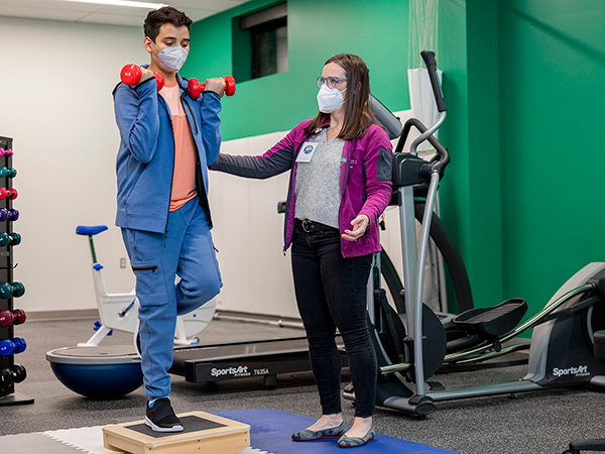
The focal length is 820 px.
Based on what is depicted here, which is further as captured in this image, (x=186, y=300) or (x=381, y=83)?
(x=381, y=83)

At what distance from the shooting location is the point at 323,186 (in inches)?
118

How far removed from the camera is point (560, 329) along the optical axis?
4114 millimetres

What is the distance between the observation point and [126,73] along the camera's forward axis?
8.46 feet

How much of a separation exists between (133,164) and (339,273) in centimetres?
81

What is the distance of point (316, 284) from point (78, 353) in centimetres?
161

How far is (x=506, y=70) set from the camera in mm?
6214

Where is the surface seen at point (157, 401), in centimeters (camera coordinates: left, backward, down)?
(48, -270, 57)

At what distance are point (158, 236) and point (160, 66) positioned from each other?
0.58 m

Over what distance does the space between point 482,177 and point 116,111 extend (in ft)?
13.1

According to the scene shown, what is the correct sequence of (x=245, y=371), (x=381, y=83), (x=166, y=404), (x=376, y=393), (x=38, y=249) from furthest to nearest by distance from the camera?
(x=38, y=249)
(x=381, y=83)
(x=245, y=371)
(x=376, y=393)
(x=166, y=404)

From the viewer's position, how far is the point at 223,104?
346 inches

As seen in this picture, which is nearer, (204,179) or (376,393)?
(204,179)

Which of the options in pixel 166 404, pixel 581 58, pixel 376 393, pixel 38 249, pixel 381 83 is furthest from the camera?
pixel 38 249

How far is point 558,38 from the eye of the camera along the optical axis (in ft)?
19.0

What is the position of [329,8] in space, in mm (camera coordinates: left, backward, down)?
(-245, -7592, -2005)

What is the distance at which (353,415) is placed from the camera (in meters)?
3.70

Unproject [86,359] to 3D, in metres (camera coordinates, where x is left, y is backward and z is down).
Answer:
(1.05, -3.96, 0.64)

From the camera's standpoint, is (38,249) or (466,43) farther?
(38,249)

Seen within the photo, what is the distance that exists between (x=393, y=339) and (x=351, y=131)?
1186mm

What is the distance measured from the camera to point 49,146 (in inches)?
342

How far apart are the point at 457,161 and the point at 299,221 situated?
340cm

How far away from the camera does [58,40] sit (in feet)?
28.9
